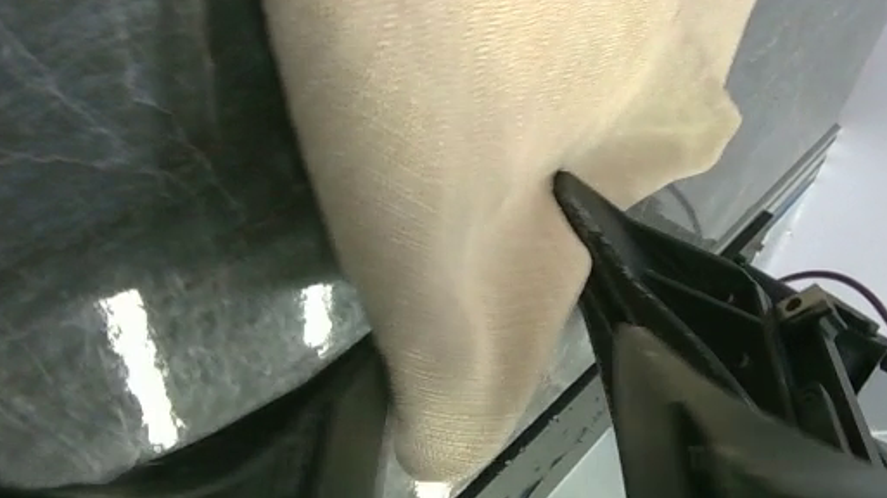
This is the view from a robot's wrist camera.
Q: Please report the distance between the fingertips and the beige napkin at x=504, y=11. [m]
A: approx. 0.070m
